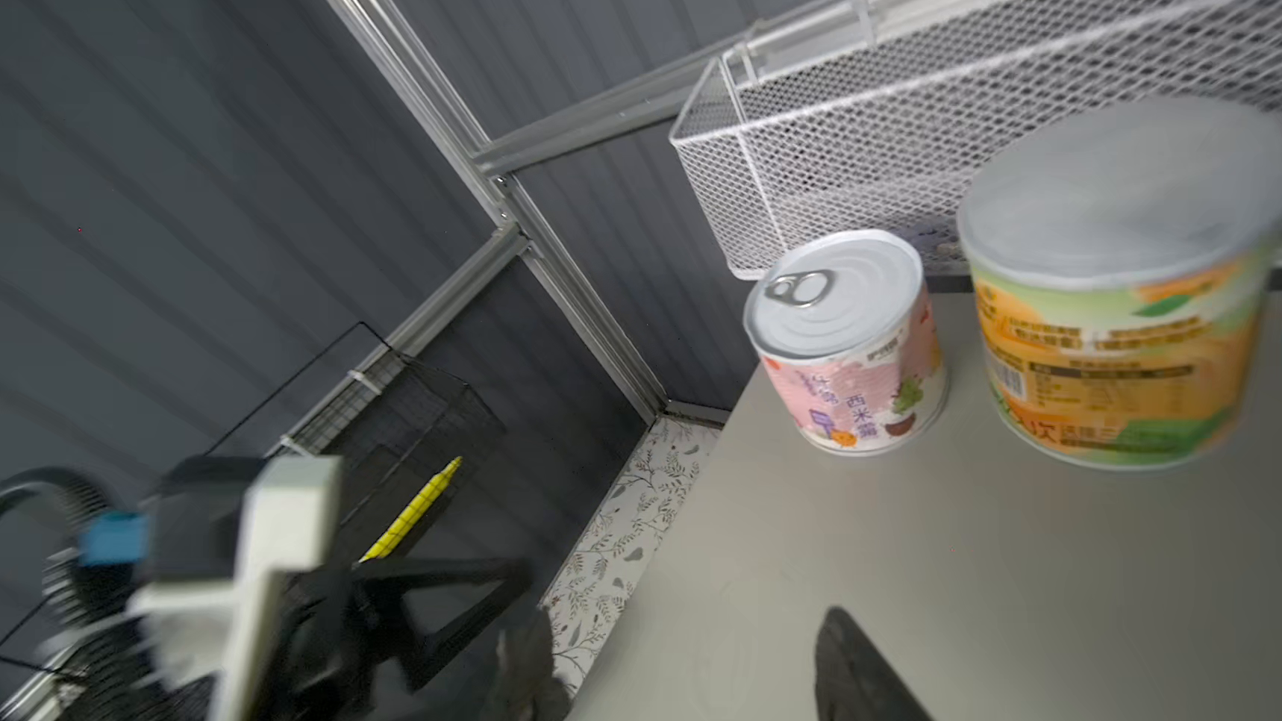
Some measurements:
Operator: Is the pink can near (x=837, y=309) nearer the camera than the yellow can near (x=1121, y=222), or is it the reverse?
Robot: Pretty sure it's the yellow can.
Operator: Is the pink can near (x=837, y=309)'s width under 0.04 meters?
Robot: no
